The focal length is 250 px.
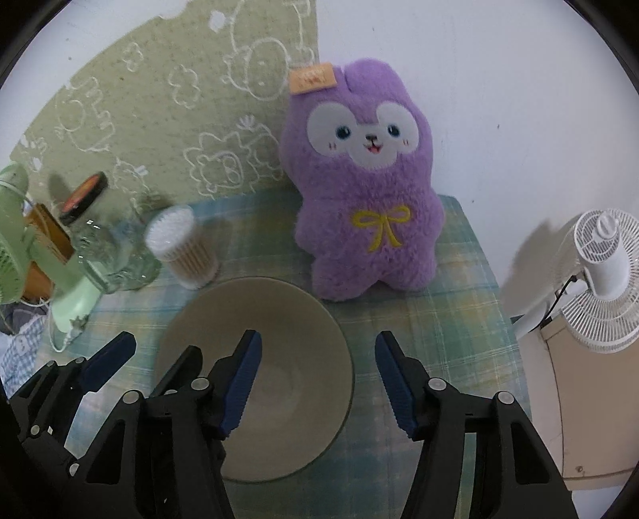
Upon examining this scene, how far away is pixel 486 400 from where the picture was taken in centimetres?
6.4

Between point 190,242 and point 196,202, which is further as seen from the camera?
point 196,202

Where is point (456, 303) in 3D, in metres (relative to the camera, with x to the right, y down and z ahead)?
(0.132, 0.028, 0.207)

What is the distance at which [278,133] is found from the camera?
24.1 centimetres

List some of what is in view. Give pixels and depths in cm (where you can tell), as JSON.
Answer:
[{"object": "white fan", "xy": [607, 280]}, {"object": "purple plush toy", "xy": [360, 192], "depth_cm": 16.4}]

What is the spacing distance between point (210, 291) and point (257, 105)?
0.646ft

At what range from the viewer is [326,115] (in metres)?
0.159

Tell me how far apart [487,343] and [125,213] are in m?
0.385

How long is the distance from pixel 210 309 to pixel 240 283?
2.8 centimetres

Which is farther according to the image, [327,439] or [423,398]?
[327,439]

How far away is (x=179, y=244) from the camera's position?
191 mm

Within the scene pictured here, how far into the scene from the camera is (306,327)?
14.6cm

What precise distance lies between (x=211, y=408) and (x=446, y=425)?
0.240 feet

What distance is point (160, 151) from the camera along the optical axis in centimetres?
23.5

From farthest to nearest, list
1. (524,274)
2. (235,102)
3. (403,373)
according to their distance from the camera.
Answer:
(524,274) > (235,102) > (403,373)

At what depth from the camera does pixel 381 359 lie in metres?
0.107

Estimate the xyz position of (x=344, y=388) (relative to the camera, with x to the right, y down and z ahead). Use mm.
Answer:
(14, 59, 116)

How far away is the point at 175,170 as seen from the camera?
0.864 feet
